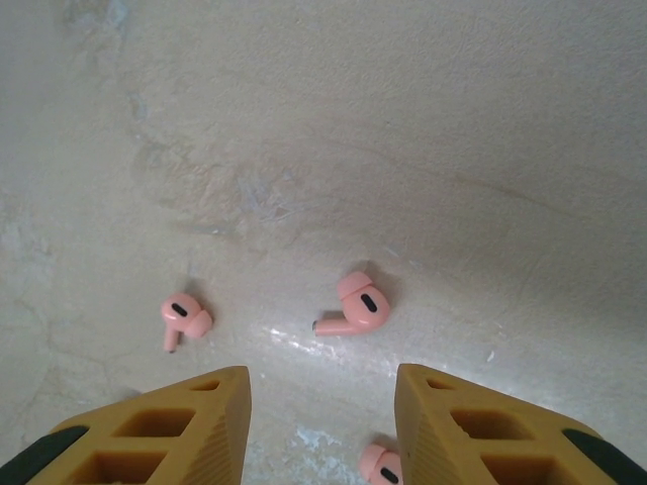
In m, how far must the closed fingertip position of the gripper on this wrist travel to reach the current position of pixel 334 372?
0.066

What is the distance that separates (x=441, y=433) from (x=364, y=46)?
0.398 ft

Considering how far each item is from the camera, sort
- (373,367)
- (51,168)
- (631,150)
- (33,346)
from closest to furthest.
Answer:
(631,150) < (373,367) < (51,168) < (33,346)

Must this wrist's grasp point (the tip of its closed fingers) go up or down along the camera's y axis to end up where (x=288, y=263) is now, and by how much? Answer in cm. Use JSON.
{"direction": "up", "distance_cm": 2.5}

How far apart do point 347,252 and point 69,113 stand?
161mm

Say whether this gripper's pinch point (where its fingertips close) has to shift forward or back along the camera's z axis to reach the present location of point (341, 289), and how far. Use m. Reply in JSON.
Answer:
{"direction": "forward", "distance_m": 0.048}

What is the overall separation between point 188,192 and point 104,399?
5.18 inches

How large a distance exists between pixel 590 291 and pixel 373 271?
6.7 cm

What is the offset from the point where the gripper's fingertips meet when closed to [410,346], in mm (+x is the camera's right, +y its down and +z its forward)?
(32, 4, 49)

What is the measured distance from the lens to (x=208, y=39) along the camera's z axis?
0.160 m

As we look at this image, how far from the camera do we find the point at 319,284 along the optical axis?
15.4 cm

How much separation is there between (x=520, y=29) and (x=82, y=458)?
145mm

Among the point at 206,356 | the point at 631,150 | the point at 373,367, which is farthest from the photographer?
the point at 206,356

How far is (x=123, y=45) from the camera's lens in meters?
0.179

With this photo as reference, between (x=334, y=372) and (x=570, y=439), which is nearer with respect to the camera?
(x=570, y=439)

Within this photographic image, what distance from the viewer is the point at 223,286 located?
0.569 ft

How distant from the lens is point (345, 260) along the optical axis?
14.9 cm

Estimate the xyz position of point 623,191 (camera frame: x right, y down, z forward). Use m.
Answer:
(0.085, -0.014, 0.112)

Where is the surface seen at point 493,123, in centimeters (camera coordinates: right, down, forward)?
(5.3, -3.6, 12.3)

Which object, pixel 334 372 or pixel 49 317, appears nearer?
pixel 334 372

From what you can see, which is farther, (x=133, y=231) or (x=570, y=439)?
(x=133, y=231)

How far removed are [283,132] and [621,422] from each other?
146 millimetres

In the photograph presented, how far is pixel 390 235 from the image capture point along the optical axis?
0.461 ft

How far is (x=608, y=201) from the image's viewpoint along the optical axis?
0.113 meters

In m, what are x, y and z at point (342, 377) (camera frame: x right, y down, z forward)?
(0.008, 0.054, 0.156)

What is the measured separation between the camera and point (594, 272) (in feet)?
0.384

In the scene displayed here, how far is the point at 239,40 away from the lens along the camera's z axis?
0.508ft
